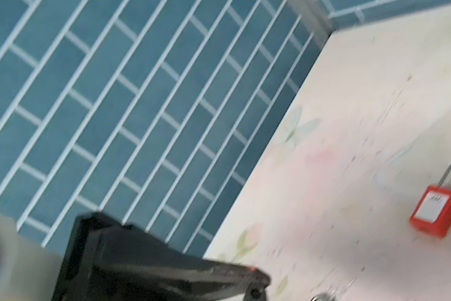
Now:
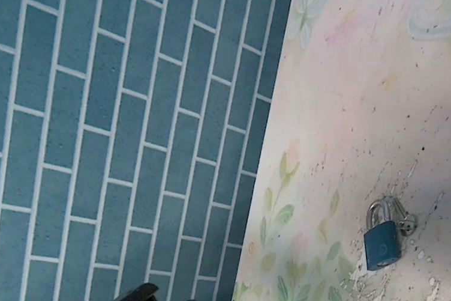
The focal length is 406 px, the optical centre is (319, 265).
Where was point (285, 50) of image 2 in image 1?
[268, 150]
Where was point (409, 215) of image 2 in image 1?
out of view
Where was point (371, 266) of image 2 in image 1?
out of view
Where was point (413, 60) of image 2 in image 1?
[369, 204]
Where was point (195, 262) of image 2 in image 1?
hidden
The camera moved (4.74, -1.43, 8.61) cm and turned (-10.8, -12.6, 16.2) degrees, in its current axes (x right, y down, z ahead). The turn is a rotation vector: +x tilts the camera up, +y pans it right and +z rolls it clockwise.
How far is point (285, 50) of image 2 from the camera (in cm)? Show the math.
In image 1: (268, 150)
Lens distortion: small, but non-square pixels can throw off triangulation
Estimated depth ≈ 63.0 cm
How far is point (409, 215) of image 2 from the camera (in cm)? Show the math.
In image 1: out of view, so can't triangulate
Estimated depth ≈ 37.0 cm
